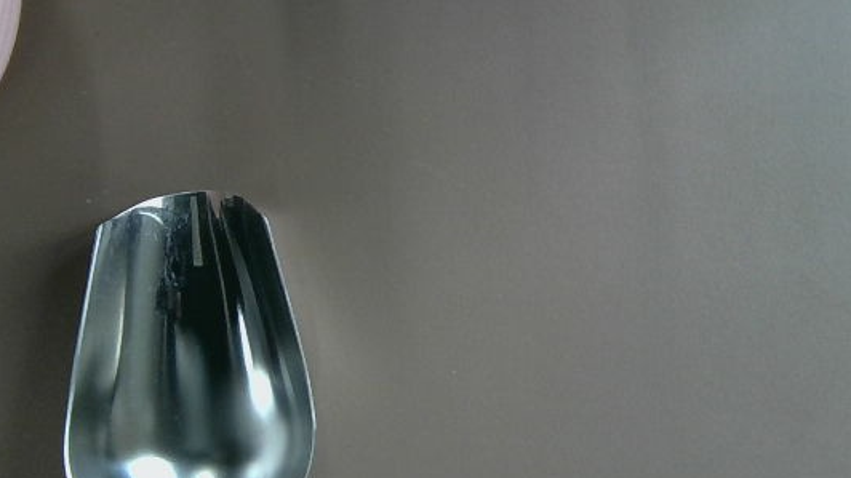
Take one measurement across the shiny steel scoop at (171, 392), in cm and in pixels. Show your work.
Actual size ≈ 9.8 cm
Endpoints: (72, 379), (313, 411)
Size in the image = sqrt((313 - 72)^2 + (411 - 379)^2) = 243 px
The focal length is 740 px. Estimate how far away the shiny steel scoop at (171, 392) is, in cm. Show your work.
Distance = focal length * actual size / size in the image = 740 * 9.8 / 243 = 29.8 cm
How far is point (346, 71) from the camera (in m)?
0.33
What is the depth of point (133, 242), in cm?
30.9
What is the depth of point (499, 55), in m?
0.33
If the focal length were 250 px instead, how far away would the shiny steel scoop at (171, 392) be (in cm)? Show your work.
Distance = focal length * actual size / size in the image = 250 * 9.8 / 243 = 10.1 cm
